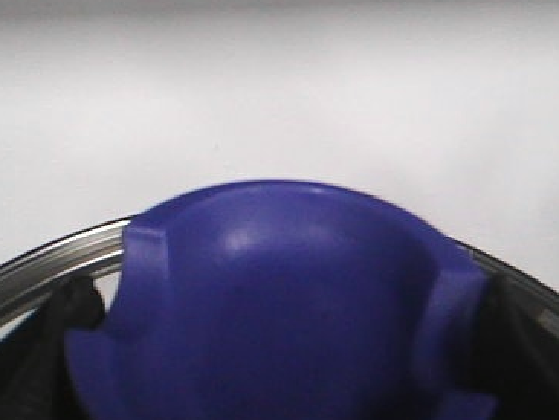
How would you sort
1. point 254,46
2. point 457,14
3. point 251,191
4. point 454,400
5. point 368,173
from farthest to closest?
point 368,173, point 457,14, point 254,46, point 251,191, point 454,400

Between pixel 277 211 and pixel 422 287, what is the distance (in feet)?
0.090

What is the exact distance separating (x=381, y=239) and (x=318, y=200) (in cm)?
1.2

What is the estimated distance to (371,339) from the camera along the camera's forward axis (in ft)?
0.395

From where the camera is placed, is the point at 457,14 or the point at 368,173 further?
the point at 368,173

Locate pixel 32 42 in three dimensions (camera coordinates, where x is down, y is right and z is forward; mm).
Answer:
(-69, -102, 306)

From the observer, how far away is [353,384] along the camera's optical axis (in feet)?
0.384

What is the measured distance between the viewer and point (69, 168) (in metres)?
0.342

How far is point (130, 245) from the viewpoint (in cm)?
11.6

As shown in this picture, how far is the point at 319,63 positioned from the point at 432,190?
4.26 inches

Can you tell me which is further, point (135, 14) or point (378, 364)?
point (135, 14)

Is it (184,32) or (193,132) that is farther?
(193,132)

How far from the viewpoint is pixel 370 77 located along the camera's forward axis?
0.366m

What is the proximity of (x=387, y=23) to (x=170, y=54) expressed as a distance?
0.346 ft

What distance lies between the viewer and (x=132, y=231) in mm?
118

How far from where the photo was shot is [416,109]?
1.261 ft

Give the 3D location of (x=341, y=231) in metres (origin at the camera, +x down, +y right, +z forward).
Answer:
(0.004, 0.011, 0.129)

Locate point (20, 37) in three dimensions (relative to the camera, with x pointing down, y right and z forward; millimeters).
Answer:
(-70, -106, 303)

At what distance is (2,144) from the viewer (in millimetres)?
326

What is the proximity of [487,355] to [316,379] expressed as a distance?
0.027 meters

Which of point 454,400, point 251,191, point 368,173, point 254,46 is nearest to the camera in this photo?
point 454,400

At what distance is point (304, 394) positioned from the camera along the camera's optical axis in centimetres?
11.6
